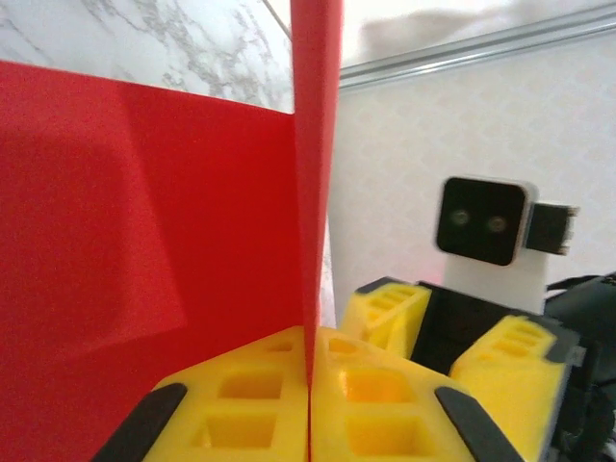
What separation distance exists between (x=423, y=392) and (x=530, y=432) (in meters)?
0.081

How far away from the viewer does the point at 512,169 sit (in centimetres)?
64.0

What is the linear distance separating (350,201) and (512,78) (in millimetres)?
352

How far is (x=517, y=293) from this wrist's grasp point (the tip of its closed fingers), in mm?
131

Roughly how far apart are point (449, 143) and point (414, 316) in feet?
1.915

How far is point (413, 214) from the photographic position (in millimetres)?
696

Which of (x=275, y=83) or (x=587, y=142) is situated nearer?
(x=275, y=83)

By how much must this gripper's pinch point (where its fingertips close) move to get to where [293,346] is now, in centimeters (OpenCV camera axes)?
(-0.4, -0.5, -1.7)

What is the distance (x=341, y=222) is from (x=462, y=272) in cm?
54.9

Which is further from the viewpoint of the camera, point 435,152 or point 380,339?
point 435,152

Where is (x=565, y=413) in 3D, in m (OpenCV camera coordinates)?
(0.110, 0.078, 0.159)

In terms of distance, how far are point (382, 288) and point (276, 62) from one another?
44.0cm

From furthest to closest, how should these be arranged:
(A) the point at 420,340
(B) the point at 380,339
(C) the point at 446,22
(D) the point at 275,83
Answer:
(C) the point at 446,22 > (D) the point at 275,83 > (A) the point at 420,340 > (B) the point at 380,339

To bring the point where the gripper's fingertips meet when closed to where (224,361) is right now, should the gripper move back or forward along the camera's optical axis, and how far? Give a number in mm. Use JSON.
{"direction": "back", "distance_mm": 24}

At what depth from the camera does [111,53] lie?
242mm

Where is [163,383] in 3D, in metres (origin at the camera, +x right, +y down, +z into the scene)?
(-0.024, 0.026, 0.064)

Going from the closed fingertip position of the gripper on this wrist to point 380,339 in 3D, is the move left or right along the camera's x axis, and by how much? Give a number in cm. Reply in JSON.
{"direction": "right", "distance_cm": 2.6}

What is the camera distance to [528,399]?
0.373ft

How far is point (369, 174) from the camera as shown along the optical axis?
0.729 metres

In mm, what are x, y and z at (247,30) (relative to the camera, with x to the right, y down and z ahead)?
(-70, -235, 443)

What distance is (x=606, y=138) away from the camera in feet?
1.950

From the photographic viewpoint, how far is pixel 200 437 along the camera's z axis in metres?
0.055

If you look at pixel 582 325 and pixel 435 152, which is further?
pixel 435 152

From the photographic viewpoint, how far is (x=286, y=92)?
0.549 metres

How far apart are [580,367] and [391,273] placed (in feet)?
1.784

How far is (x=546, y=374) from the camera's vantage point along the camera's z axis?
0.114 metres

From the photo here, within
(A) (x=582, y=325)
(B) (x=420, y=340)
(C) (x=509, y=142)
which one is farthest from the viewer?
(C) (x=509, y=142)
